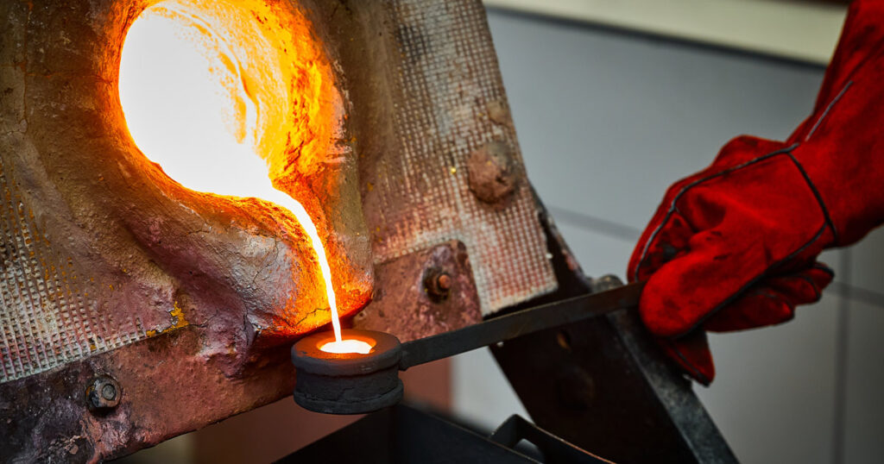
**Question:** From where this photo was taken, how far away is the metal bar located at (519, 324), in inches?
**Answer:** About 36.3 in.

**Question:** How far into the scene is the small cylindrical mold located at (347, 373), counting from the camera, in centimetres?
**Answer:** About 78.7 cm.

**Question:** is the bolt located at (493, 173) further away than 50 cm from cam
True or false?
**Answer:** True.

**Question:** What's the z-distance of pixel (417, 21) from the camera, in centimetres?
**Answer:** About 98.0 cm.

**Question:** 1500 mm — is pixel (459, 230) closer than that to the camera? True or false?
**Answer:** True.

